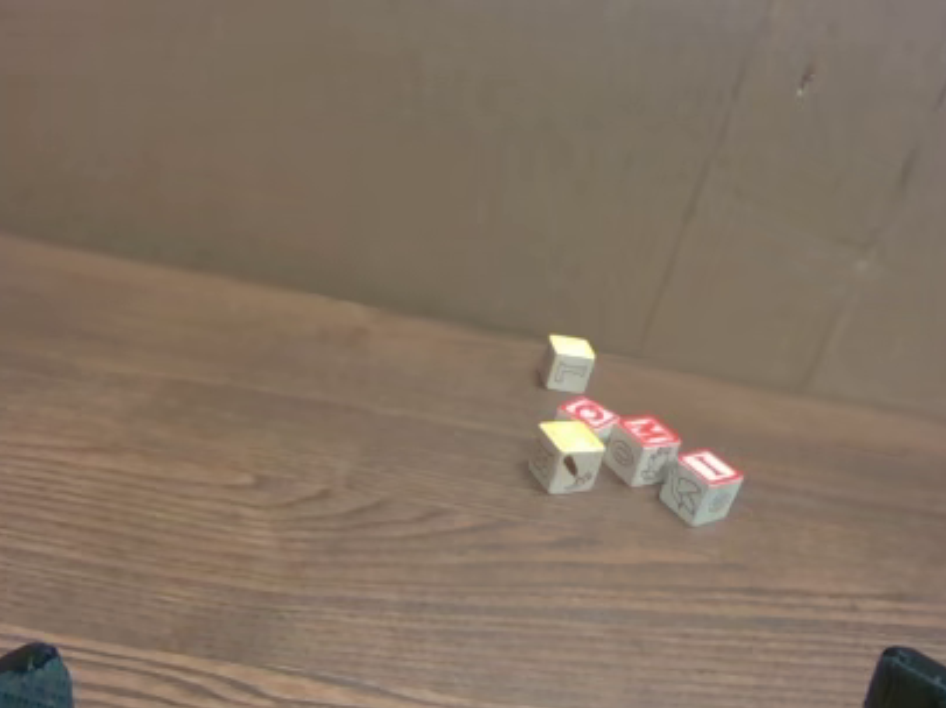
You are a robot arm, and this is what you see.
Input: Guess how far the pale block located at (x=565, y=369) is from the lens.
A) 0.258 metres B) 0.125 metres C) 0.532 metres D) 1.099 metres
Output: C) 0.532 metres
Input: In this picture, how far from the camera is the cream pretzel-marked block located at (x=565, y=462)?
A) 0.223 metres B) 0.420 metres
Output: B) 0.420 metres
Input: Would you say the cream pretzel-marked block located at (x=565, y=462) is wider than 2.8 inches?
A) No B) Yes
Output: A) No
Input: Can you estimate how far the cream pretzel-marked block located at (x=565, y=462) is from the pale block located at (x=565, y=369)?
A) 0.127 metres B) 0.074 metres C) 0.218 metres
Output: A) 0.127 metres
